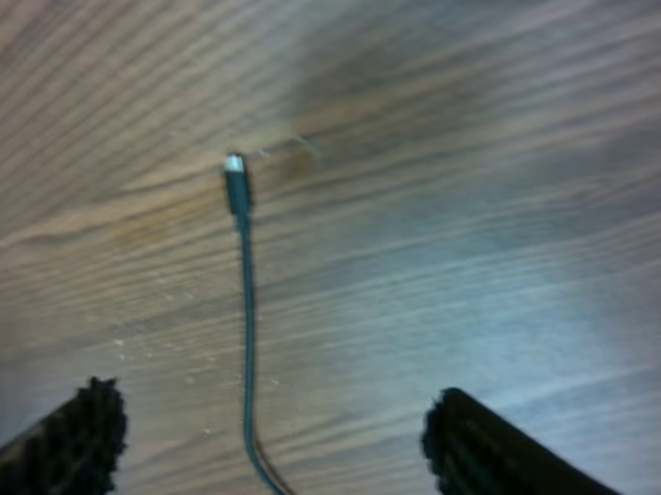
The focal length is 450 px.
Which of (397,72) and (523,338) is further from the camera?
(523,338)

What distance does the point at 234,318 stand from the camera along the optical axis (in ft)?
0.784

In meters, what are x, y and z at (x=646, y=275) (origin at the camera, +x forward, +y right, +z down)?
(0.198, 0.131, 0.012)

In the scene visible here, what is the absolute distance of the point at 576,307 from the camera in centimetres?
20.8

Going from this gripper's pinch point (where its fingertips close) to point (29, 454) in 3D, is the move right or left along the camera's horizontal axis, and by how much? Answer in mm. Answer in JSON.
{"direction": "left", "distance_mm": 33}

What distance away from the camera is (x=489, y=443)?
0.074 meters

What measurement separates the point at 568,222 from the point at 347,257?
93 millimetres

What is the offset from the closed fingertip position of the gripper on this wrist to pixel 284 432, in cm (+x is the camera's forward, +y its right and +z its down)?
(17.5, -1.9, 7.8)

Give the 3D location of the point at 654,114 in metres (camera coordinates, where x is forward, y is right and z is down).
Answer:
(0.173, 0.117, -0.048)

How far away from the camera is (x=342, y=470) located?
0.275 meters

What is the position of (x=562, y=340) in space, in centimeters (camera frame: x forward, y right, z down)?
(21.6, 10.6, 4.3)

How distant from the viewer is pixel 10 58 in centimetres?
19.5

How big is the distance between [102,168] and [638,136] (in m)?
0.230

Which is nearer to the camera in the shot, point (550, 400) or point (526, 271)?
point (526, 271)

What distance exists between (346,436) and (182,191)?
16.8 cm

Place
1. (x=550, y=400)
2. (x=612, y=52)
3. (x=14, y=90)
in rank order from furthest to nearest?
(x=550, y=400)
(x=14, y=90)
(x=612, y=52)

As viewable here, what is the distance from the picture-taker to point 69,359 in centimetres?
27.2

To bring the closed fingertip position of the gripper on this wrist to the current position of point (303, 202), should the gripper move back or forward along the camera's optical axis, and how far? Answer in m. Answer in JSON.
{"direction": "forward", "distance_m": 0.111}

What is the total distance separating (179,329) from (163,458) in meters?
0.116

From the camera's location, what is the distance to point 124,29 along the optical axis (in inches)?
7.21

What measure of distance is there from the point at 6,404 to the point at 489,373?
12.90 inches

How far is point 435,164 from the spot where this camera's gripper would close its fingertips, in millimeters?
129

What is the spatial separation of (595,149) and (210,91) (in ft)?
0.513

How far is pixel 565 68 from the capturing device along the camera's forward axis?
0.556 feet

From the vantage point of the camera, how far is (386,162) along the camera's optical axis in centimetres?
19.3

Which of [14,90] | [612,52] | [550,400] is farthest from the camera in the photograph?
[550,400]

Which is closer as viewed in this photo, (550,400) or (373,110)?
(373,110)
